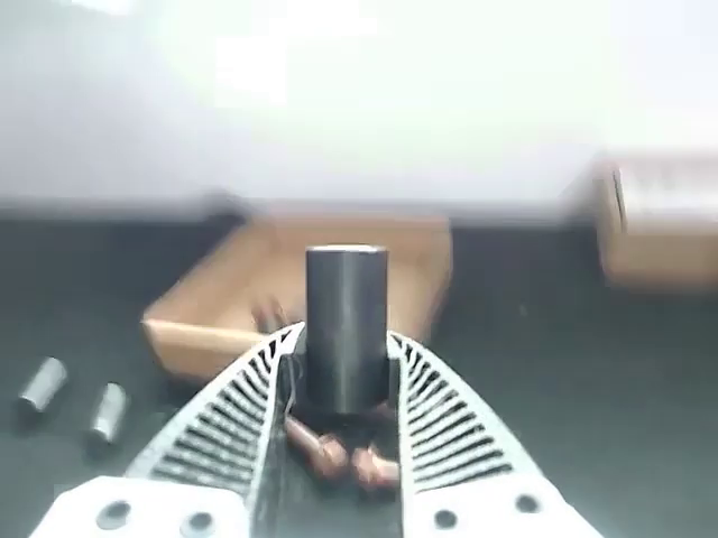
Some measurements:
how long is the dark cylindrical metal sleeve at <346, 296> actually, not in the image
3.7 centimeters
depth from camera for the dark cylindrical metal sleeve at <346, 296>
10.8 centimeters
Width of the dark cylindrical metal sleeve at <346, 296> greater than 0.7 centimeters? (yes/no)
yes
